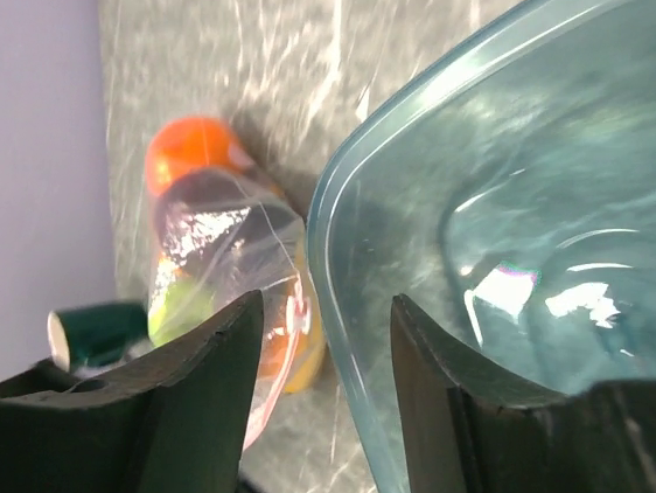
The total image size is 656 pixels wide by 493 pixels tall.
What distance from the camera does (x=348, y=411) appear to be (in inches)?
15.29

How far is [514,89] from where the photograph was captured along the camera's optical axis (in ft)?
0.808

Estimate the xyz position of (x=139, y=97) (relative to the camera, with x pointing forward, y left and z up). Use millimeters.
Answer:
(581, 238, 188)

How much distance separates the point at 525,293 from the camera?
0.260 m

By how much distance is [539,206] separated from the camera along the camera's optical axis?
0.246 m

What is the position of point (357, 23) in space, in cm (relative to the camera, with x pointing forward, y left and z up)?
(31.6, -2.1, 15.4)

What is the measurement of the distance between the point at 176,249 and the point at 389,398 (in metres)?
0.195

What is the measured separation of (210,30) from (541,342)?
0.400 m

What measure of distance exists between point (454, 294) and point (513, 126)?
109 mm

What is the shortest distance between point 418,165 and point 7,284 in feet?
2.156

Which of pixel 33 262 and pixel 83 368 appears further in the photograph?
pixel 33 262

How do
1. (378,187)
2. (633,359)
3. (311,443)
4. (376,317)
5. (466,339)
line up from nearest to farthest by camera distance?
1. (633,359)
2. (466,339)
3. (378,187)
4. (376,317)
5. (311,443)

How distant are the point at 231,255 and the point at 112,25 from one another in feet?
1.560

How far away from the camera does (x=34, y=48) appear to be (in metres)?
0.628

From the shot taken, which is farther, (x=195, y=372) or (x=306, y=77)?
(x=306, y=77)

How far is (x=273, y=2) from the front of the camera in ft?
1.226

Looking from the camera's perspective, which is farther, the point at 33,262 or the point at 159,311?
the point at 33,262

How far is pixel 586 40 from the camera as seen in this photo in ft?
0.712

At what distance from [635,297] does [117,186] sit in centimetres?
66.5

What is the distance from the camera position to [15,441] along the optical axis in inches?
1.74

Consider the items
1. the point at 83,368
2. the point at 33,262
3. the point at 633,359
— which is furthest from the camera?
the point at 33,262

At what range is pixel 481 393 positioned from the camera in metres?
0.070

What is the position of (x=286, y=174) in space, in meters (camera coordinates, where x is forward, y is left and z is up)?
(0.397, 0.036, 0.062)
